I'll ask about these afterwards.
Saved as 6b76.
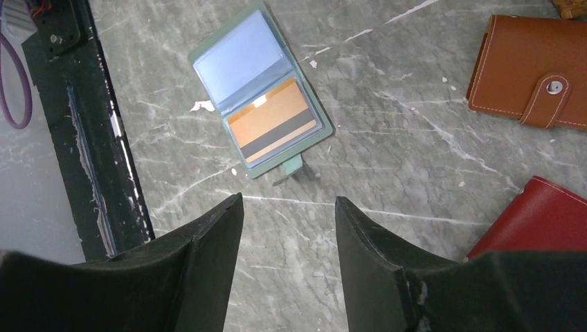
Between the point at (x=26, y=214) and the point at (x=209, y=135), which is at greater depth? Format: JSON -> {"answer": "point at (x=26, y=214)"}
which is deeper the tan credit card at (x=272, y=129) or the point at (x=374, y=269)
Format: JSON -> {"answer": "tan credit card at (x=272, y=129)"}
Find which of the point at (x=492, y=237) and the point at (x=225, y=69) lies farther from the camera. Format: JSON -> {"answer": "point at (x=225, y=69)"}
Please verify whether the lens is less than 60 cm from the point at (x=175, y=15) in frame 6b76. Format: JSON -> {"answer": true}
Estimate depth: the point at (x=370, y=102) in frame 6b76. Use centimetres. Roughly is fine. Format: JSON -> {"answer_cm": 28}
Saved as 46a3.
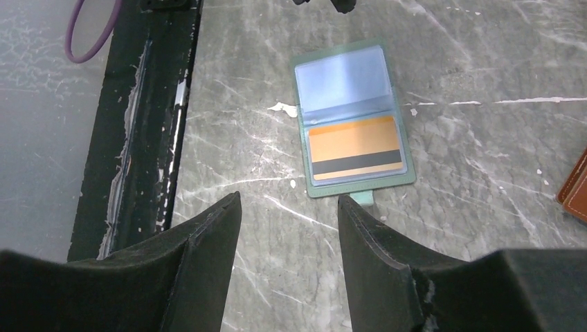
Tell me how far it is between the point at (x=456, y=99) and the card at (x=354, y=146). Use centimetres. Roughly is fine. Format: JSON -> {"answer_cm": 11}
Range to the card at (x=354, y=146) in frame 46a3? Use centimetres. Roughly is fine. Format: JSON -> {"answer_cm": 30}
